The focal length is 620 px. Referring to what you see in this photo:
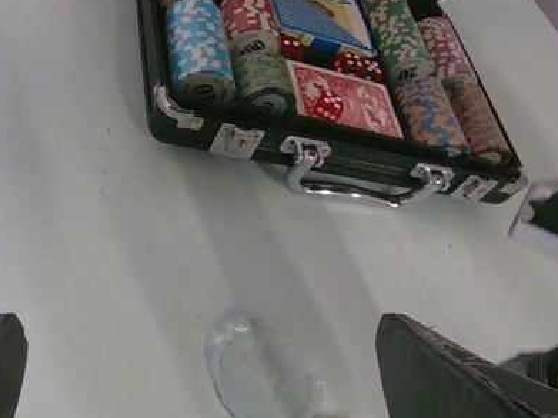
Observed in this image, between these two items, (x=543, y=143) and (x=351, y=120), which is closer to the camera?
(x=351, y=120)

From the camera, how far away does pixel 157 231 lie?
347 millimetres

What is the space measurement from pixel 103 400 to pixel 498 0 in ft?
2.259

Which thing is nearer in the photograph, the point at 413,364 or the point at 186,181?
the point at 413,364

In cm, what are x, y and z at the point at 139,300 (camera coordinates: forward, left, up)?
(31.7, 7.5, -4.8)

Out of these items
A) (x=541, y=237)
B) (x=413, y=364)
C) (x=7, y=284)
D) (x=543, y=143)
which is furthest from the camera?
(x=543, y=143)

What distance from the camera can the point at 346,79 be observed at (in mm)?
472

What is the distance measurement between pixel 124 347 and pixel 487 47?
544mm

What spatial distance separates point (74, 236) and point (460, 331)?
0.262 metres

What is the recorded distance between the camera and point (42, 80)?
0.367m

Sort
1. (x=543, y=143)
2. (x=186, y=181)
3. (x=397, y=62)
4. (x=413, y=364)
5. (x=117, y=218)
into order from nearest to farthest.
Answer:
1. (x=413, y=364)
2. (x=117, y=218)
3. (x=186, y=181)
4. (x=397, y=62)
5. (x=543, y=143)

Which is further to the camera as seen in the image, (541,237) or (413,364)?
(541,237)

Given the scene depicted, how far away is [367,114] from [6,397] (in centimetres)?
37.2

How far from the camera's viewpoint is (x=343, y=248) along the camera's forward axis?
16.27 inches

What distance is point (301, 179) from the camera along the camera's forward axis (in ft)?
1.381

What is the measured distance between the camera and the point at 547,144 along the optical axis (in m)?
0.630

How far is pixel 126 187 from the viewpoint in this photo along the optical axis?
353 millimetres

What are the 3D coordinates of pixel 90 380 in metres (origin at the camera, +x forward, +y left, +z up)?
(0.279, 0.090, -0.082)

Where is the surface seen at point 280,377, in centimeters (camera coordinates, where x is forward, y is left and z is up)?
(33.0, 0.0, -9.1)

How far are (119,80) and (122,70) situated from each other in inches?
0.41

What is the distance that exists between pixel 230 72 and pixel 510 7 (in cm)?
51.6

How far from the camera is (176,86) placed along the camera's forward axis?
1.216 ft

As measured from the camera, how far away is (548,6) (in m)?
0.879
